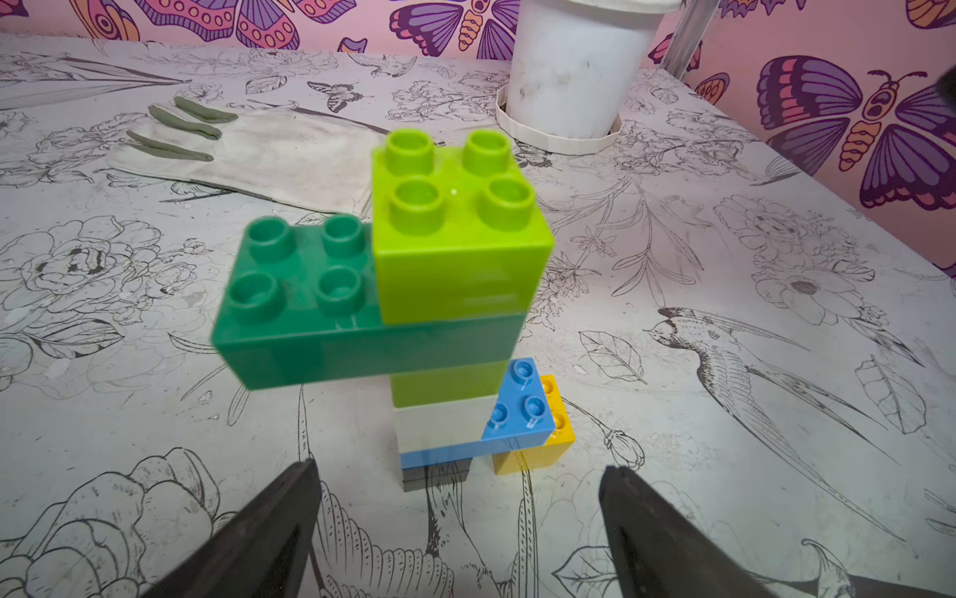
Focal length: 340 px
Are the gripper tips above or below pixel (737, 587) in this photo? above
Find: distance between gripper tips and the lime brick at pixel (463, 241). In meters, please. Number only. 0.070
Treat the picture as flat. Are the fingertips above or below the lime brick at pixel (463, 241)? below
